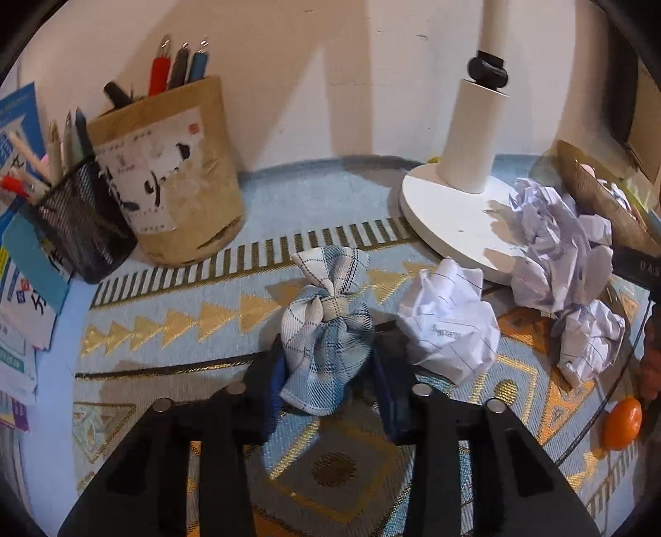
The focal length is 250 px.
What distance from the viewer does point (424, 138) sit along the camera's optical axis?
0.23m

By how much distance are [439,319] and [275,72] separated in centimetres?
20.5

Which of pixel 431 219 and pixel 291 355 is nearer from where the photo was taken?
pixel 291 355

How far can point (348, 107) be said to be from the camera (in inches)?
7.51

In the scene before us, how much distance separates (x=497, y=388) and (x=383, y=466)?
0.242 ft

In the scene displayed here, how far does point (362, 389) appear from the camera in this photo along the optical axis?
113 mm

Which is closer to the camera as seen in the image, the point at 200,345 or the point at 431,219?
the point at 200,345

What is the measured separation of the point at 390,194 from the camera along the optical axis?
21.5 centimetres

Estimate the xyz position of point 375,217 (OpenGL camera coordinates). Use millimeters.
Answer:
(38, 45, -194)

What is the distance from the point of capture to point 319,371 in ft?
0.33

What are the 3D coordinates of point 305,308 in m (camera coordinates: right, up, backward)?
(-0.010, -0.015, -0.113)

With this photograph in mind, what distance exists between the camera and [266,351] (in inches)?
4.98

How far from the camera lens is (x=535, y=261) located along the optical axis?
0.12 meters

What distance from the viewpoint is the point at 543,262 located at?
108mm

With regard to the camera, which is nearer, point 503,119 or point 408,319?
point 408,319

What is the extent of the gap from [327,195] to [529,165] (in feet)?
1.06

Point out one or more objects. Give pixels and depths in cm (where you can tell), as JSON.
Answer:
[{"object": "tan pen holder", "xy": [170, 182], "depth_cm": 11.8}, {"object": "white lamp post", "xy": [475, 136], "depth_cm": 15.6}, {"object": "black mesh pen cup", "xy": [83, 223]}, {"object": "blue-and-white plaid bow", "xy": [326, 331], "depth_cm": 10.8}, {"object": "orange ball", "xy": [622, 417]}, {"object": "crumpled paper ball", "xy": [450, 326], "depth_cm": 9.6}]

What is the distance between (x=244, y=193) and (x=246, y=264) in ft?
0.30
